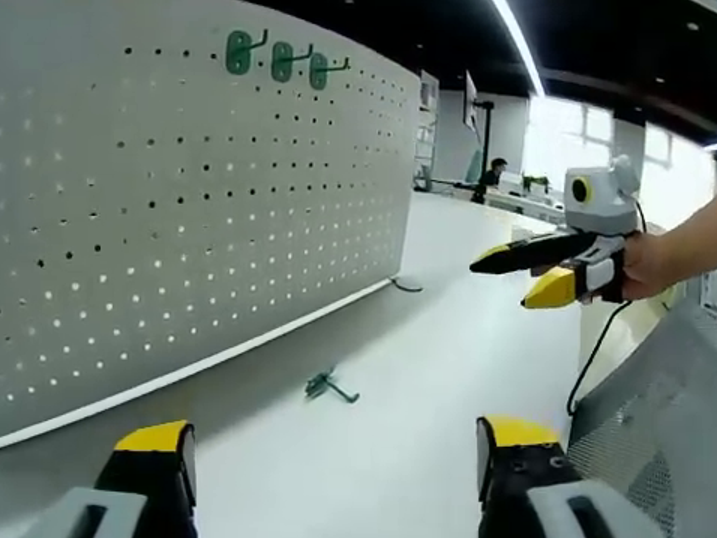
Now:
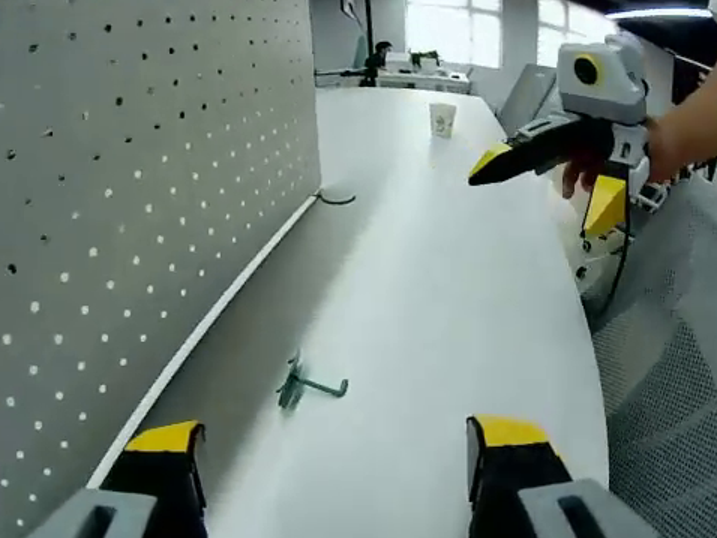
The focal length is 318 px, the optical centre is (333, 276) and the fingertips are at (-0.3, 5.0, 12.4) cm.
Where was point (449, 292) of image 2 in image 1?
[465, 365]
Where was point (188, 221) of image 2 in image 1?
[275, 262]
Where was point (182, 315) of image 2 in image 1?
[246, 323]
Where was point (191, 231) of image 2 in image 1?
[275, 270]
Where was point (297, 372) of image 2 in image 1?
[328, 377]
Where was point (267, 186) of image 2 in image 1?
[342, 261]
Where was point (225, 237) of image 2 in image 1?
[299, 285]
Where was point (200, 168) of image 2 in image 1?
[295, 229]
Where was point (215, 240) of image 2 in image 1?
[290, 284]
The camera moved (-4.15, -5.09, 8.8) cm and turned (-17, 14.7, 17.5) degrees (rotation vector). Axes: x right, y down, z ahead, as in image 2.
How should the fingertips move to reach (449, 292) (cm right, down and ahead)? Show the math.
Same point in image 1: (465, 365)
Lens distortion: too large to triangulate
Depth: about 29.0 cm
Right of the camera: about 11.0 cm
Down from the camera: about 1.5 cm
From the fingertips = (right, down, depth) - fingertips = (11.0, 1.5, 29.0) - (-0.3, 5.0, 12.4) = (11.3, -3.5, 16.6) cm
Is that point where the fingertips would close? no
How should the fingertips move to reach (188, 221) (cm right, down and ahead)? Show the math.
Same point in image 1: (275, 262)
Lens distortion: too large to triangulate
Depth: about 22.7 cm
Right of the camera: about -11.4 cm
Down from the camera: about -4.4 cm
From the fingertips = (right, down, depth) - fingertips = (-11.4, -4.4, 22.7) - (-0.3, 5.0, 12.4) = (-11.1, -9.4, 10.3) cm
Is that point where the fingertips would close? no
